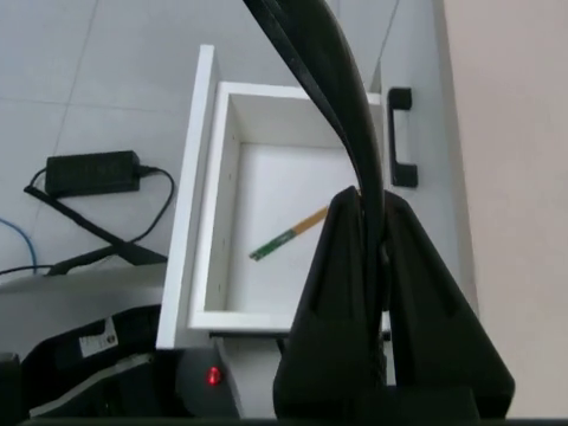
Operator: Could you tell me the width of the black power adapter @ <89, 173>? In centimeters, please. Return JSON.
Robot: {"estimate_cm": 10.2}
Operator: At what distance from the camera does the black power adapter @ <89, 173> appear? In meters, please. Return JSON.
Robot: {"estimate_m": 0.951}
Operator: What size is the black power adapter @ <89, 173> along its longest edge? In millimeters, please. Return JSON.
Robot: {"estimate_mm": 225}
